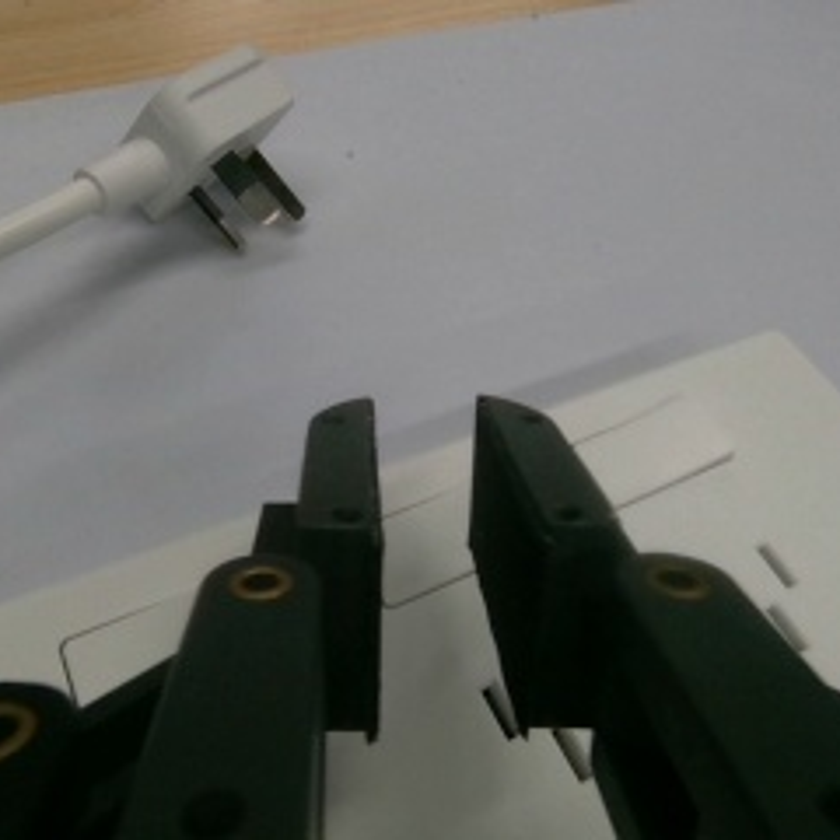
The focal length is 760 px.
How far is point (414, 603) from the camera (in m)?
0.12
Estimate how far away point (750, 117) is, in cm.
25.2
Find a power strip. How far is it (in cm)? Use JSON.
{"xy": [750, 477], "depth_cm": 13.7}
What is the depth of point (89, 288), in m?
0.17
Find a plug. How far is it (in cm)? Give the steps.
Location: (190, 148)
Edges: (158, 218), (291, 99)
Size in pixels = sqrt((291 - 158)**2 + (218 - 99)**2) = 178 px
Physical size ~ 4.1 cm
Depth = focal length * physical size / size in pixels = 760 * 4.1 / 178 = 17.5 cm
